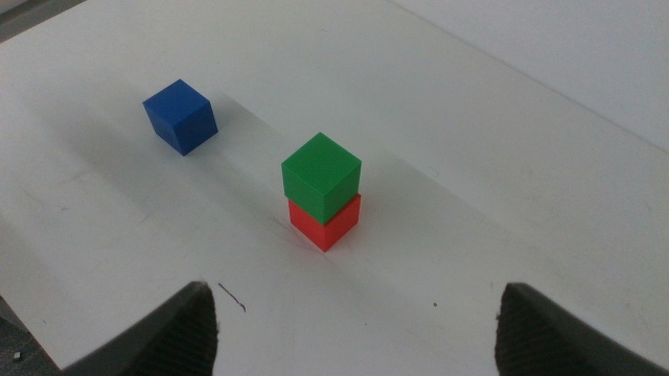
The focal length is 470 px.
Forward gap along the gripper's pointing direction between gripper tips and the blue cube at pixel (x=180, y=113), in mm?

Approximately 388mm.

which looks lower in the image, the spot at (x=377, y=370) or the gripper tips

The spot at (x=377, y=370).

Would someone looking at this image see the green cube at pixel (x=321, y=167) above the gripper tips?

Yes.

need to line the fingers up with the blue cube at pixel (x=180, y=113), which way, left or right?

Left.

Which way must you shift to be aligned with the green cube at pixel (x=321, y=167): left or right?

Left.

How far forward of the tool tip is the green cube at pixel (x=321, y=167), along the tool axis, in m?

Approximately 0.284m.

